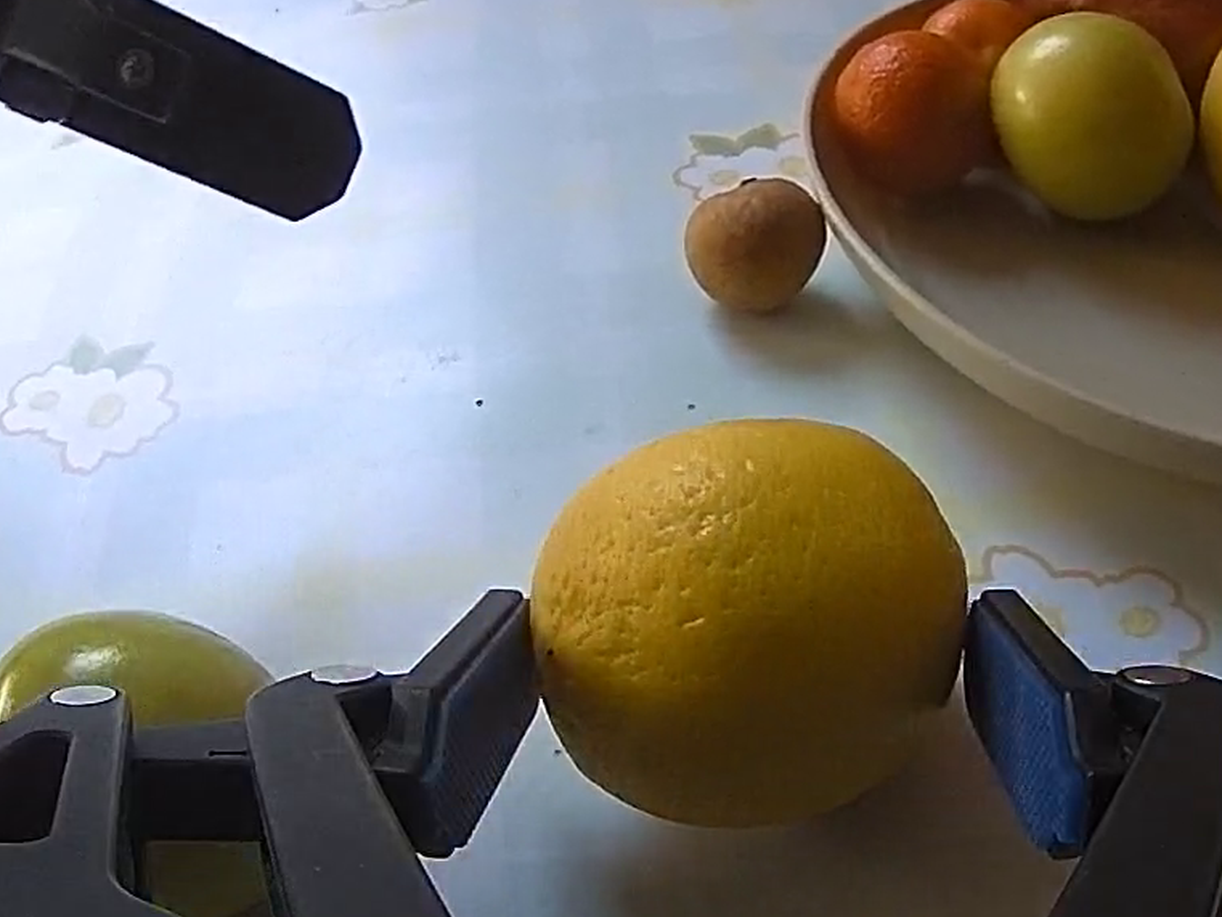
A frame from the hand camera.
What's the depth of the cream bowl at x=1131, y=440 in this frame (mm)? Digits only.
197
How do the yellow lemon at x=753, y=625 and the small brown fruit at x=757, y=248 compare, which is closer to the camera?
yellow lemon
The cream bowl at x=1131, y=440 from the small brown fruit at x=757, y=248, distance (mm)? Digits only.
85
